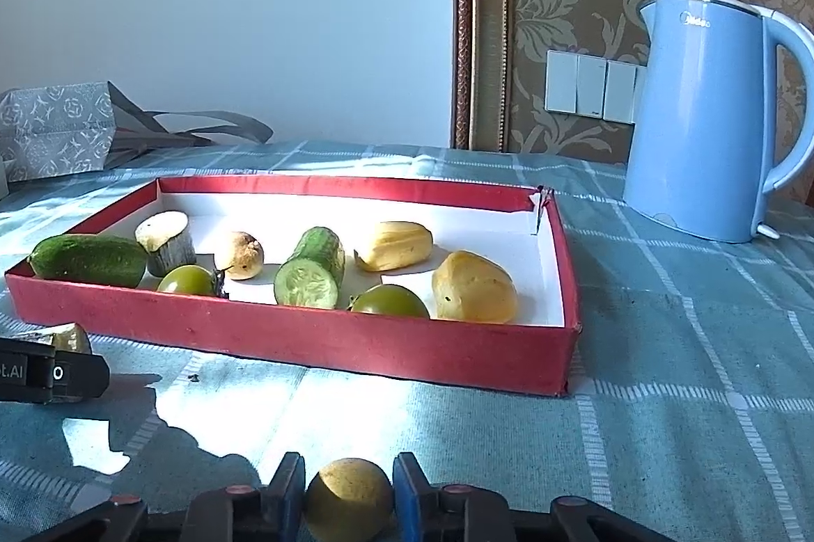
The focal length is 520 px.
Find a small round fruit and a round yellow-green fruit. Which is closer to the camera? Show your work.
Small round fruit: pixel (393, 300), depth: about 22.7 cm
Round yellow-green fruit: pixel (350, 497), depth: about 12.6 cm
Depths: 12.6 < 22.7
Closer: round yellow-green fruit
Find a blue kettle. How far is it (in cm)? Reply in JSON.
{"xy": [702, 171], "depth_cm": 37.5}
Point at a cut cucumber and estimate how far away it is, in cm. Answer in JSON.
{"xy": [311, 275], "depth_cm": 26.2}
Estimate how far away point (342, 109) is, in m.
0.75
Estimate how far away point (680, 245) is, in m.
0.37
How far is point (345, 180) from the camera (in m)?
0.38
